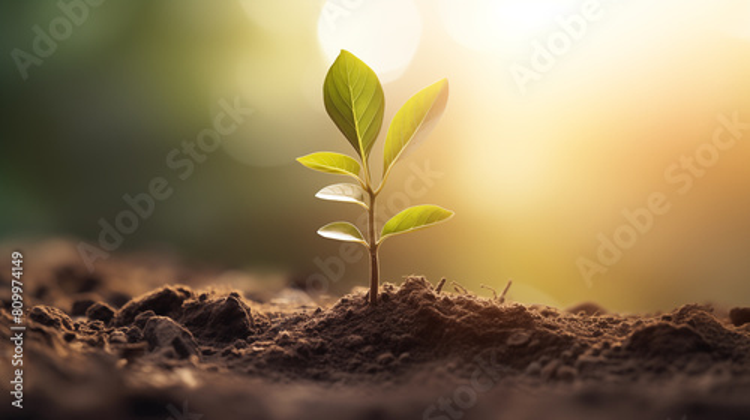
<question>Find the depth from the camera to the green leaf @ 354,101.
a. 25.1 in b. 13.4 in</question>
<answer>b</answer>
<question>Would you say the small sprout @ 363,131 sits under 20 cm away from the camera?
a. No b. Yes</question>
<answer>a</answer>
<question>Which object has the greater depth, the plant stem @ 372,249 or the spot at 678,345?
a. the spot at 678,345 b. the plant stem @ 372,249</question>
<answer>b</answer>
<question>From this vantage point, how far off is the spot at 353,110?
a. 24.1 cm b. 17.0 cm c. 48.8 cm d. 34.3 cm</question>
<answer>d</answer>
